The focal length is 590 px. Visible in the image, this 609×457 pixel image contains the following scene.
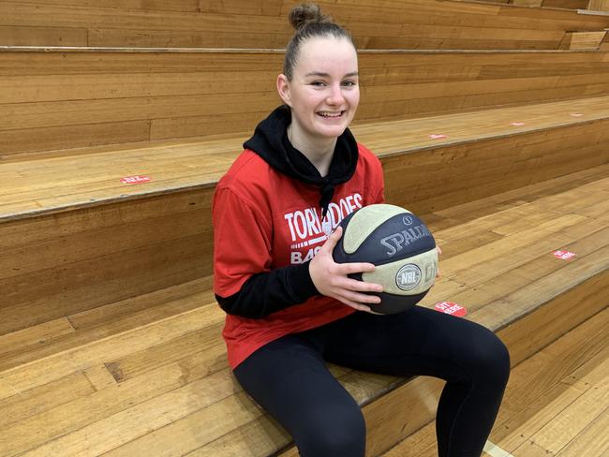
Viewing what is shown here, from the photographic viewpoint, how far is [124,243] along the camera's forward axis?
4.54ft

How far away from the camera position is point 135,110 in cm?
180

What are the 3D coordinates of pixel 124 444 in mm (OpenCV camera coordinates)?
(-293, 351, 953)

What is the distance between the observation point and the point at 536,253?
1.85m

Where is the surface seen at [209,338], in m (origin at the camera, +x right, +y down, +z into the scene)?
(-0.21, 0.24, 1.27)

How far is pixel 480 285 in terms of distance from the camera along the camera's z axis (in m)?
1.61

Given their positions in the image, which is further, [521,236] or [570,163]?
[570,163]

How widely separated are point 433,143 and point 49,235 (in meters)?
1.38

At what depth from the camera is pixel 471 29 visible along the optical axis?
10.0 ft

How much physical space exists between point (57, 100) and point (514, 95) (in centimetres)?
250

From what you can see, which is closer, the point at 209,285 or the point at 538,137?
the point at 209,285

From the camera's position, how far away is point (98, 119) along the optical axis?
1733mm

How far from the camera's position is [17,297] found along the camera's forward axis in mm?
1275

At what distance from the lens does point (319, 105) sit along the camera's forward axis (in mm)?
951

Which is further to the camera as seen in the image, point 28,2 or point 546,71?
point 546,71

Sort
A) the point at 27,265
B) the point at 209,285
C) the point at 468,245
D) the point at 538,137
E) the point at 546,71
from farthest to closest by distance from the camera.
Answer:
1. the point at 546,71
2. the point at 538,137
3. the point at 468,245
4. the point at 209,285
5. the point at 27,265

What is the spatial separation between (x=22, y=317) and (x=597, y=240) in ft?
5.80

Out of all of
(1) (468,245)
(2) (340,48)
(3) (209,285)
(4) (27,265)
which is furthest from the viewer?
(1) (468,245)

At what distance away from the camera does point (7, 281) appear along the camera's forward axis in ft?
4.09

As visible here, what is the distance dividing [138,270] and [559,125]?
213cm

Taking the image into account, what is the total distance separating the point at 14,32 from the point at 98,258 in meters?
0.79

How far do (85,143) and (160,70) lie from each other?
319mm

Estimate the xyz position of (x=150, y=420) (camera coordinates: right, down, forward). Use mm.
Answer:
(-265, 331, 1007)
